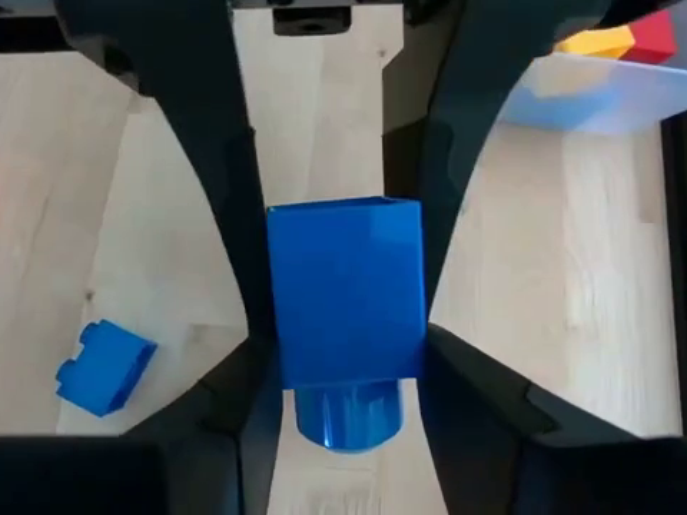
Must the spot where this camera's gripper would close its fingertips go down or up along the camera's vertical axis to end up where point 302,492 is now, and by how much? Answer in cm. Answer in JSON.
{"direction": "down", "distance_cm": 8.4}

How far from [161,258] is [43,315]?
0.183 feet

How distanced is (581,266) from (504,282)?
4.7 centimetres

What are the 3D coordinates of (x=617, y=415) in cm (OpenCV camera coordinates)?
(13.7, 8.0, 24.4)

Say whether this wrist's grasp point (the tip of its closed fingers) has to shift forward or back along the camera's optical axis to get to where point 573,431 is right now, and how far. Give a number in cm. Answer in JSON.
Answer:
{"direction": "back", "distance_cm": 4.8}

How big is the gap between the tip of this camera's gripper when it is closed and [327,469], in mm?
123

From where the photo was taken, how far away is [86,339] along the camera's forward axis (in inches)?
6.58

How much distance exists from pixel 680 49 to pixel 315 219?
10.98 inches

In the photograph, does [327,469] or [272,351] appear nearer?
[272,351]

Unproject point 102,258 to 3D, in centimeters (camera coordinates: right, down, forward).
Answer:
(-11.0, 0.0, 20.3)

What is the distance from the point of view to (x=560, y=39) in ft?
0.298

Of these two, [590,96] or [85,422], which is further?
[590,96]

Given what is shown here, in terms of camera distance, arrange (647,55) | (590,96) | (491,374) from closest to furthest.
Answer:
(491,374) < (590,96) < (647,55)

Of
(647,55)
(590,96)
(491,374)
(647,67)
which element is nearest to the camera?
(491,374)

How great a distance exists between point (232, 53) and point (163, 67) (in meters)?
0.012

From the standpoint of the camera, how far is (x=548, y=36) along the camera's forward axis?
0.088 m

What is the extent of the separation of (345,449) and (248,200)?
6.0cm

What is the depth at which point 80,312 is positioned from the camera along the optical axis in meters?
0.196

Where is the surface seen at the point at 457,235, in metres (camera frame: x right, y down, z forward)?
(0.058, -0.011, 0.247)

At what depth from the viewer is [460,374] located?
8.0 centimetres

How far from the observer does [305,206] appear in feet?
0.311

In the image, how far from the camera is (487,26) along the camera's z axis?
0.278ft

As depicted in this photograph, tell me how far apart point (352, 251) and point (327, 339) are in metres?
0.019

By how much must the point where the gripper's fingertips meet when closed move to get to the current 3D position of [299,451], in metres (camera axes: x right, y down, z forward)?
(-0.021, 0.067, 0.096)

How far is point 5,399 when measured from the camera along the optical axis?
18.2 cm

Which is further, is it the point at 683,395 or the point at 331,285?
the point at 683,395

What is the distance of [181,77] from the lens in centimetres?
8.1
